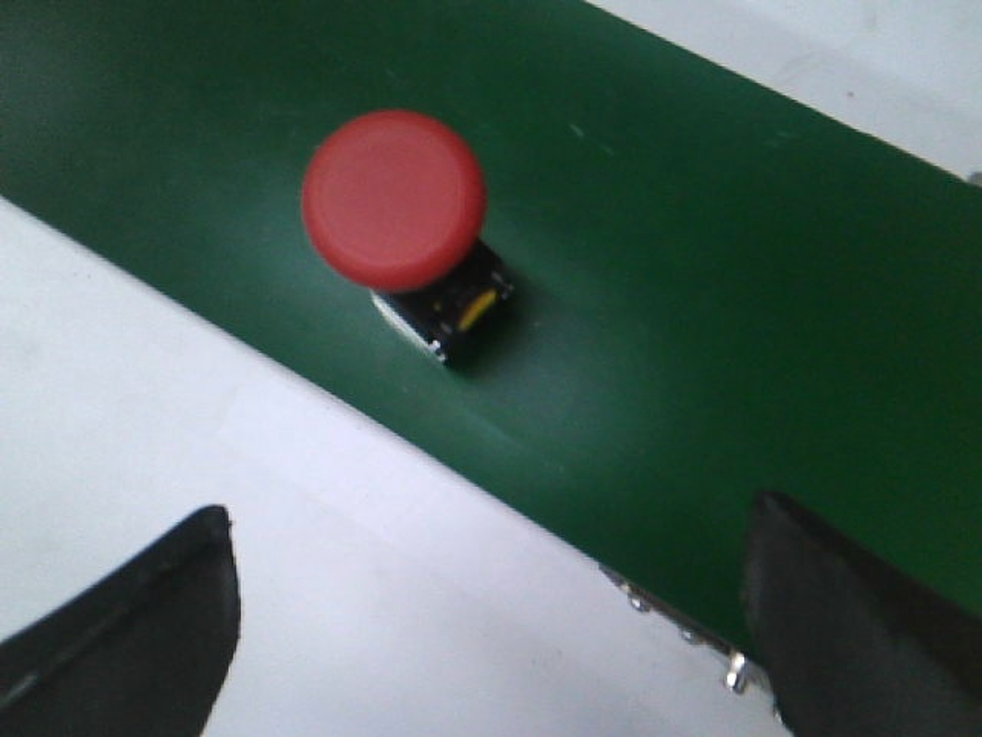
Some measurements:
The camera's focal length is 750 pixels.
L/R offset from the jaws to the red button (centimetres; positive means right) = -2.3
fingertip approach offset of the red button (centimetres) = 6.3
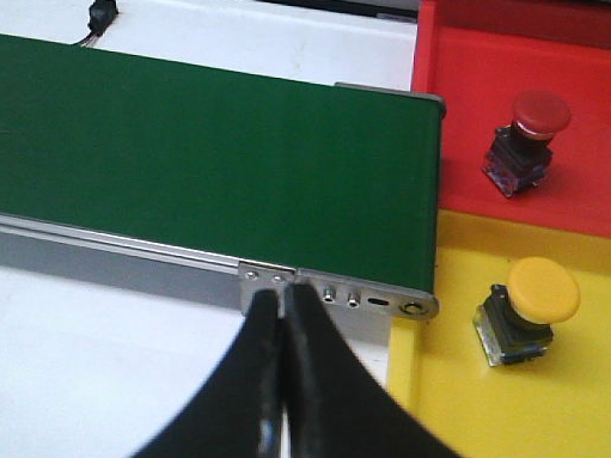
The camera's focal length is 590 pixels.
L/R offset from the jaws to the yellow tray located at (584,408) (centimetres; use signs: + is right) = +17.5
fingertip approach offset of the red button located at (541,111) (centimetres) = 28.6
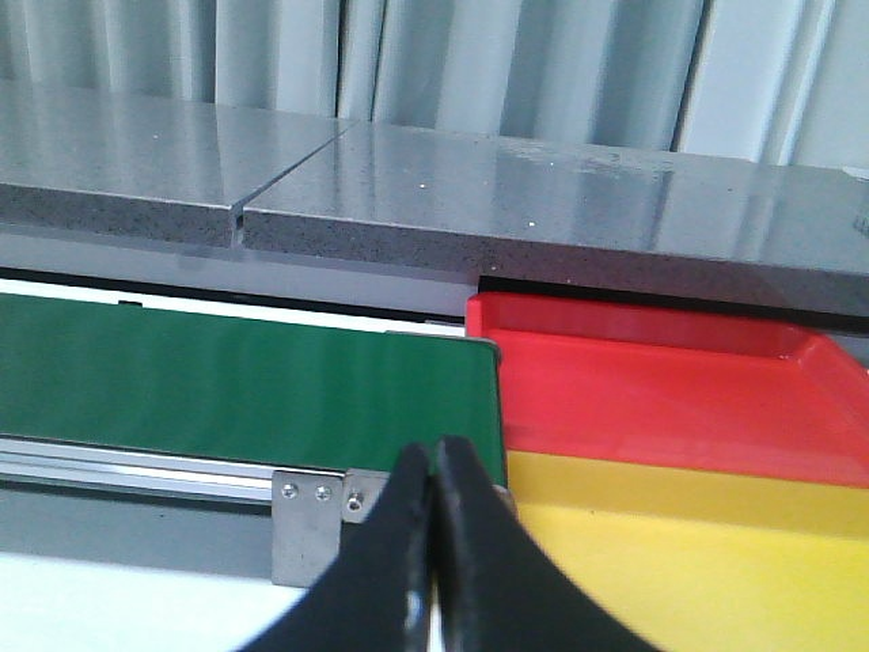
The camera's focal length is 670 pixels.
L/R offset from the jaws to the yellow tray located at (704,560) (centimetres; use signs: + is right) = +14.6
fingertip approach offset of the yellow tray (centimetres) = 20.4
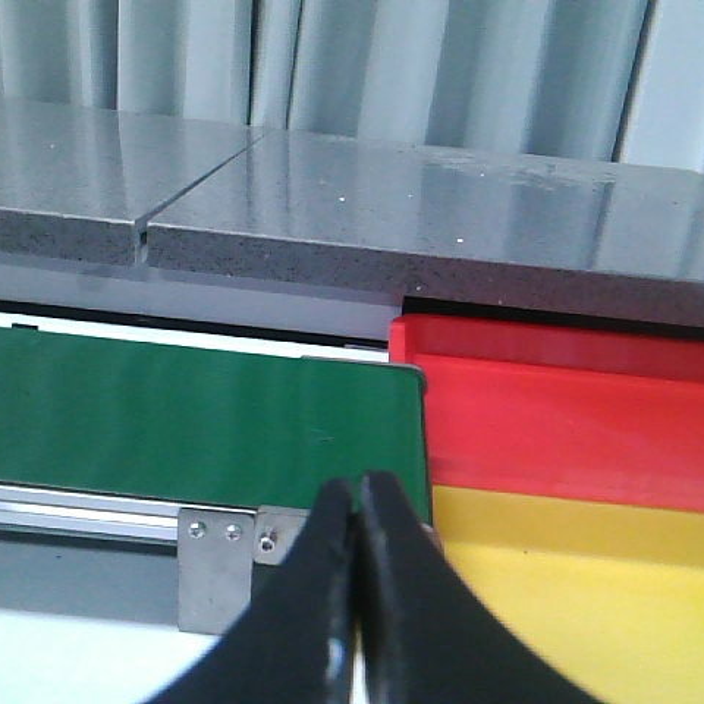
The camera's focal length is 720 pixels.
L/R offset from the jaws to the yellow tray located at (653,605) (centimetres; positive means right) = +14.8
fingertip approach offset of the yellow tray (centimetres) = 20.3
